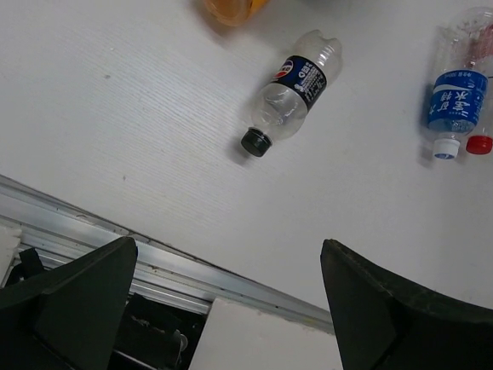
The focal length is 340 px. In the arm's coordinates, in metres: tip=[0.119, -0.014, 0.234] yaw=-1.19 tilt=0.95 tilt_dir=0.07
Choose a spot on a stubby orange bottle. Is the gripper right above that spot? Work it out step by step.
Stubby orange bottle: pixel (237, 13)
Spot straight below the gripper: (154, 223)
Offset right in the image: about 0.074 m
Offset up in the image: about 0.215 m
Image right, in the arm's axes = (cos(yaw), sin(yaw)) = (cos(-1.19), sin(-1.19)) = (0.372, -0.928)
Image up, in the arm's axes = (-sin(yaw), cos(yaw)) = (0.928, 0.372)
Move = offset right * image right + offset up * image up = 0.074 * (0.372, -0.928) + 0.215 * (0.928, 0.372) = (0.227, 0.011) m
Goal = tip + move = (0.119, -0.014) + (0.227, 0.011) = (0.346, -0.003) m
Distance to move = sqrt(0.227^2 + 0.011^2) = 0.227 m
Lined up (within 0.02 m)? 0.227 >= 0.02, so no
